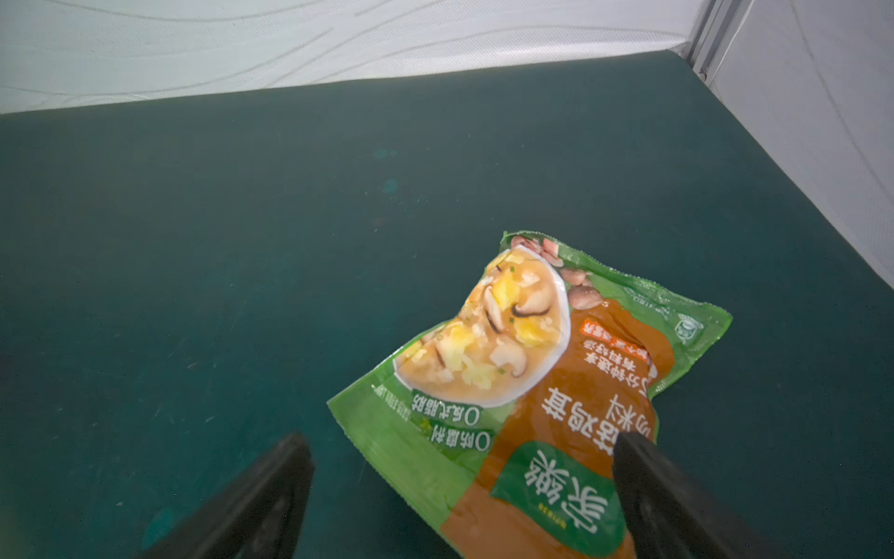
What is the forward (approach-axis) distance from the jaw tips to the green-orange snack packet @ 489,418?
1.3 inches
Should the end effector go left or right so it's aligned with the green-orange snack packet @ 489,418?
right
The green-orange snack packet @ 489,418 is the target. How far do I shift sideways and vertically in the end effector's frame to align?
0.5 inches right, 1.0 inches down
